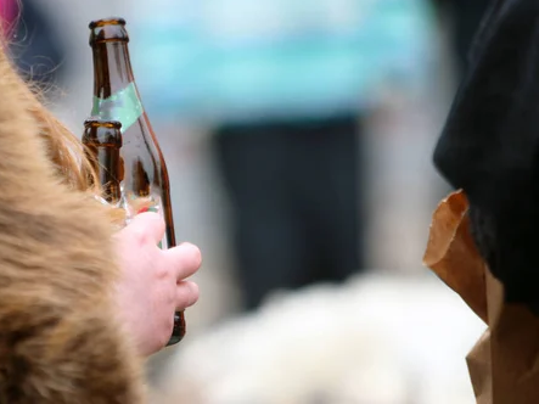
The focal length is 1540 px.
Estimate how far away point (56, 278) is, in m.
0.855
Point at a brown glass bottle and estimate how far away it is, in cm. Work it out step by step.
Position in the image: (132, 130)
Opposite edges: (100, 21), (183, 337)
Size in the image = √((183 − 100)² + (337 − 21)²) = 327 px
Physical size ≈ 23.2 cm
Depth = focal length × physical size / size in the image = 1540 × 23.2 / 327 = 109.3 cm
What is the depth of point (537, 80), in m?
0.881
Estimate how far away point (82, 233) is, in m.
0.879
